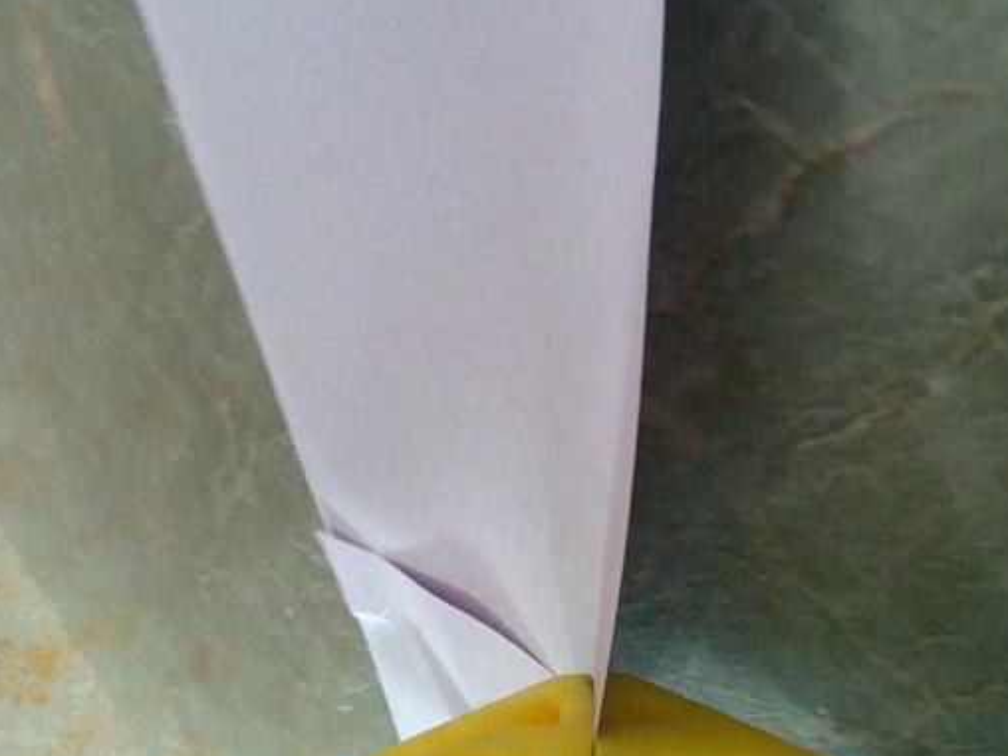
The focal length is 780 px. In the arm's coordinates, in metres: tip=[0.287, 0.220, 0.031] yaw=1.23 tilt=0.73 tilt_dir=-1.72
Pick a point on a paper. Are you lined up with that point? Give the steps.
Paper: at (421, 129)
Spot straight below the gripper: (671, 645)
Gap right in the picture ≈ -0.036 m
Gap up in the picture ≈ 0.060 m
Picture right, in the arm's axes = (cos(yaw), sin(yaw)) = (cos(1.23), sin(1.23)) = (0.334, 0.942)
Picture up, in the arm's axes = (-sin(yaw), cos(yaw)) = (-0.942, 0.334)
Move = gap right × picture right + gap up × picture up = -0.036 × (0.334, 0.942) + 0.060 × (-0.942, 0.334) = (-0.069, -0.014) m
Goal = tip + move = (0.287, 0.220) + (-0.069, -0.014) = (0.218, 0.206) m
Distance to move = √((-0.069)² + (-0.014)²) = 0.070 m
Lined up (within 0.02 m)? 0.070 ≥ 0.02, so no
